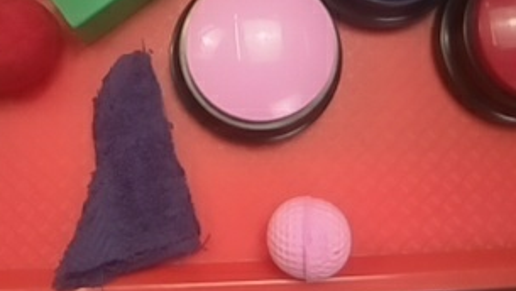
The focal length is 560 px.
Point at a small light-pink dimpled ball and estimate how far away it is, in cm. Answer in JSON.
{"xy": [307, 236], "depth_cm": 25.9}
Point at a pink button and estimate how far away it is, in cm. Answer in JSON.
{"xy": [258, 49], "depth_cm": 25.7}
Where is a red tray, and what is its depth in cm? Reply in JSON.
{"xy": [464, 193], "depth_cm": 28.8}
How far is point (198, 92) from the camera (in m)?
0.262
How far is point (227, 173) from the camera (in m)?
0.286
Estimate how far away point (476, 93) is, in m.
0.275
